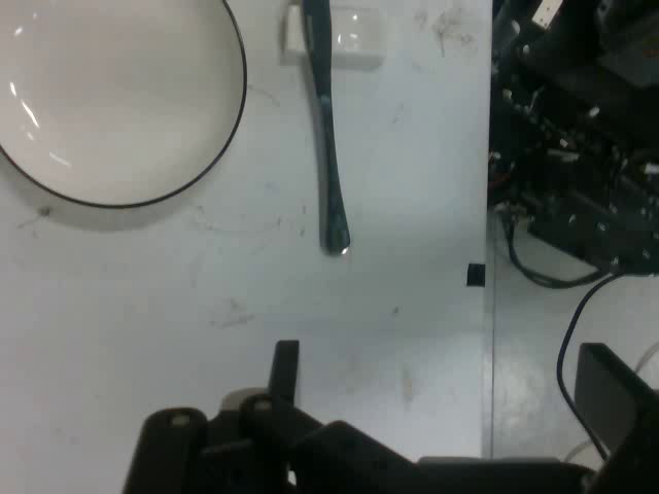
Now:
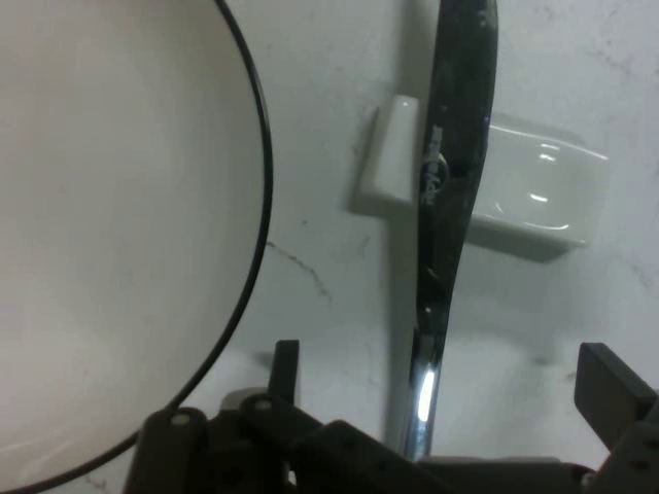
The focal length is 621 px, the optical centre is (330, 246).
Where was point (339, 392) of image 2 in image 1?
[294, 147]
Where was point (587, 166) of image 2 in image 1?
[376, 20]
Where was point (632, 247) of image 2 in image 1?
[411, 56]
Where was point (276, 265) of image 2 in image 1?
[254, 95]
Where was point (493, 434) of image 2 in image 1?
[366, 153]
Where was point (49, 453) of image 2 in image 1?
[178, 182]
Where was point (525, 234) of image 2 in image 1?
[356, 56]
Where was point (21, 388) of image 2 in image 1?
[158, 166]
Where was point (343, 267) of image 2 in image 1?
[284, 90]
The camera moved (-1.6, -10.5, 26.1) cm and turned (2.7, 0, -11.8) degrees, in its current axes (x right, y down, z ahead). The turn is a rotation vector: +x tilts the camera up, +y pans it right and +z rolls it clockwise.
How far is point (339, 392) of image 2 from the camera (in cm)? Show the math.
Match in image 1: (294, 147)
Lens distortion: small
Without the rotation = (294, 147) rotated by (-2.7, 0, 11.8) degrees = (312, 171)
Parallax in y = 171 - 392 = -221 px
Pixels from centre = 171 - 246 = -75 px
Depth = (focal length * move down - pixels from centre * move ahead) / parallax = (621 * (-10.5) - (-75) * 26.1) / (-221) = (-6520.5 - (-1957.5)) / (-221) = -4563 / (-221) = 20.6 cm
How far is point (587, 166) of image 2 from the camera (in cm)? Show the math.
Match in image 1: (376, 20)
Lens distortion: small
Without the rotation = (376, 20) rotated by (-2.7, 0, 11.8) degrees = (417, 66)
Parallax in x = 417 - 587 = -170 px
Pixels from centre = 417 - 330 = 87 px
Depth = (focal length * move right - pixels from centre * move ahead) / parallax = (621 * (-1.6) - 87 * 26.1) / (-170) = (-993.6 - 2270.7) / (-170) = -3264.3 / (-170) = 19.2 cm
